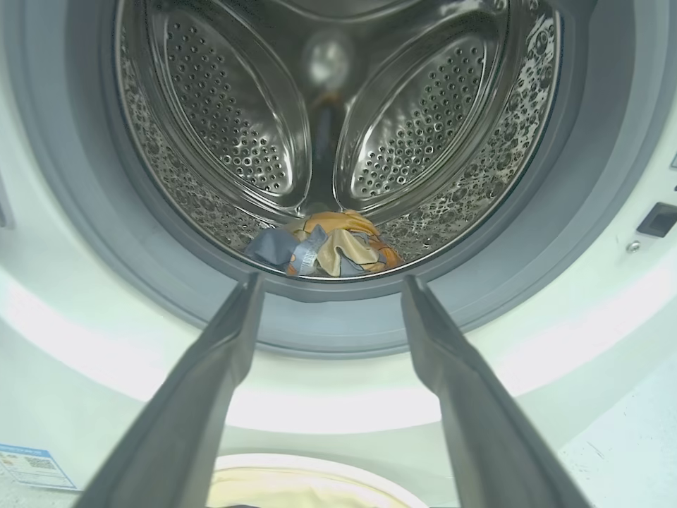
the spot at pixel x=656, y=318 camera depth (centimeters): 24
the grey gasket seen at x=73, y=210 distance from viewpoint (centimeters): 19
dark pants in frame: No.
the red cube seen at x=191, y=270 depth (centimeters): Not visible.
can see the blue label sticker: Yes.
perforated steel drum pixel: x=230, y=127
depth of the spot at pixel x=517, y=345 (centimeters): 28
